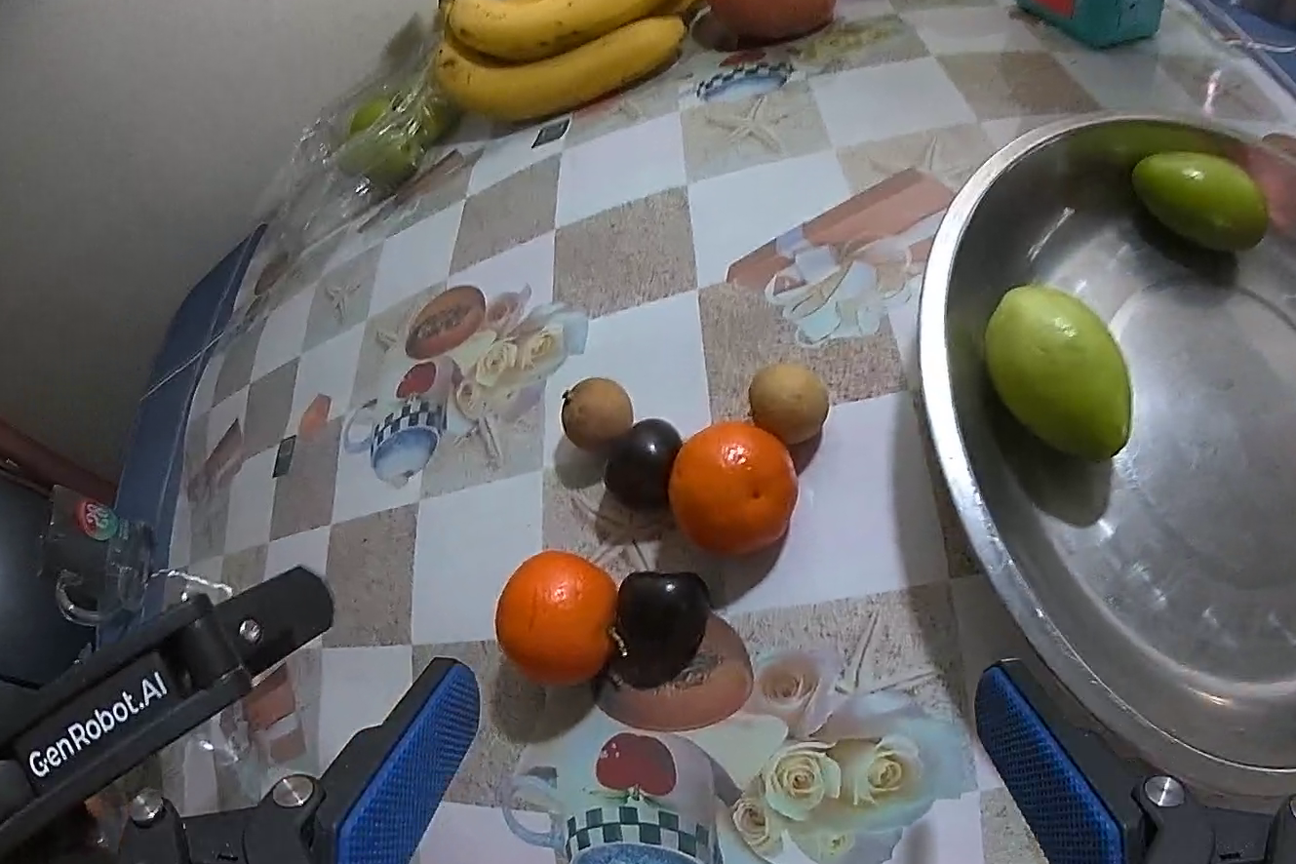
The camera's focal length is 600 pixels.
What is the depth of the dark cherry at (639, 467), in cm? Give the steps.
Actual size ≈ 2.8 cm
Edge pixels: (630, 508), (652, 418)
Apparent size = √((652 - 630)² + (508 - 418)²) = 93 px
Depth = focal length · actual size / apparent size = 600 · 2.8 / 93 = 18.1 cm
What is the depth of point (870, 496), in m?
0.175
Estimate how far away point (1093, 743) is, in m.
0.074
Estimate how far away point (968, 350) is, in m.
0.155
